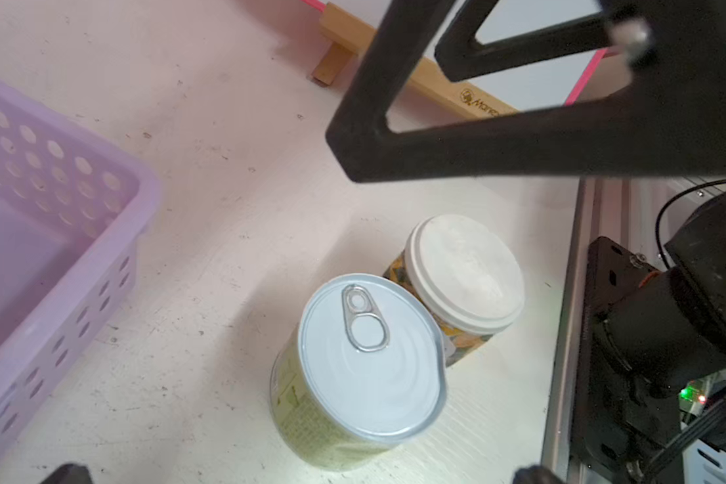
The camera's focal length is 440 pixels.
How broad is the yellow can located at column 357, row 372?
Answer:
Around 0.071 metres, I'd say.
